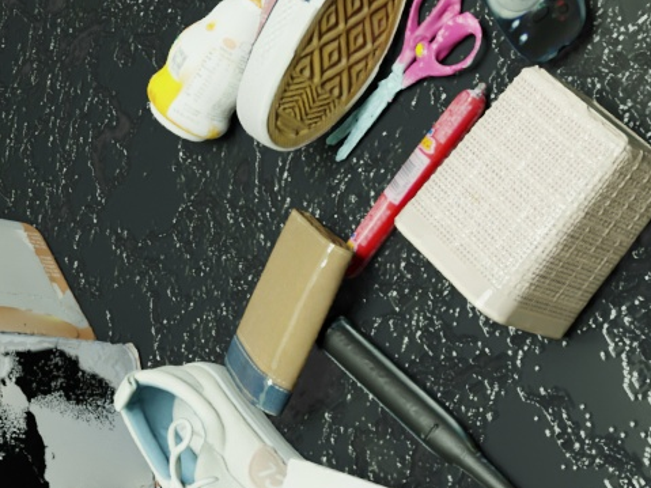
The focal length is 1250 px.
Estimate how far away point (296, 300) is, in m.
0.772
